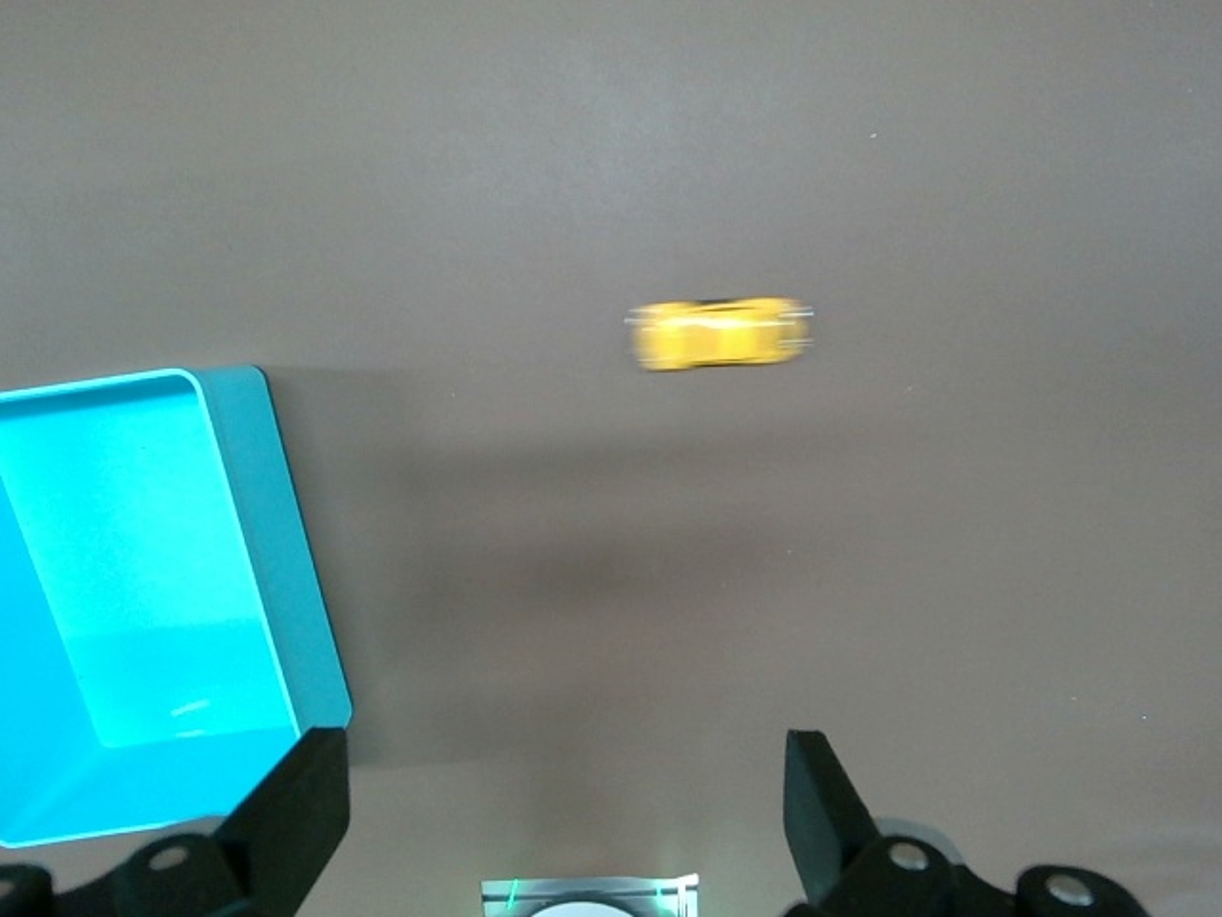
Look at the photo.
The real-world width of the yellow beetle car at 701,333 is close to 1.8 inches.
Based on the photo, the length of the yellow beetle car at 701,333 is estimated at 5.1 inches.
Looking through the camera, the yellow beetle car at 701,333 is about 21.3 inches away.
